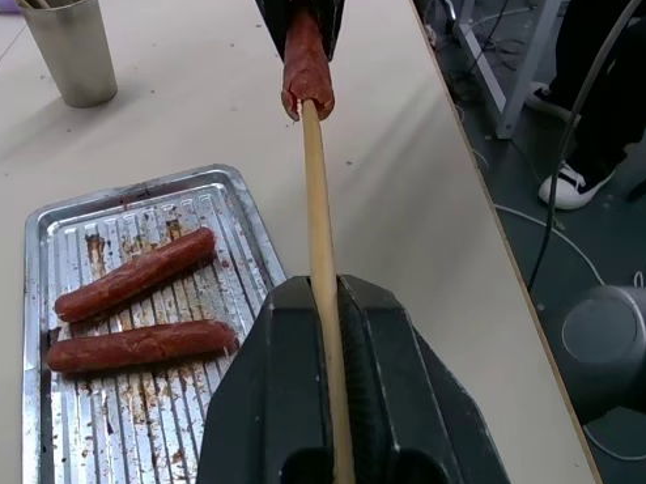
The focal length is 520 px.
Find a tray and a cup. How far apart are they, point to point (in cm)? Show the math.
Tray: at (110, 441), depth ≈ 22.4 cm
Cup: at (69, 34), depth ≈ 38.8 cm
Offset across the image ≈ 26.5 cm
Depth offset = 38.8 - 22.4 = 16.4 cm
Distance = √(offset across the image² + depth offset²) = √(26.5² + 16.4²) = 31.2 cm
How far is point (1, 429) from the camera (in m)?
0.233
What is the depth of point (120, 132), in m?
0.402
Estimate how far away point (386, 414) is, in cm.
6.1
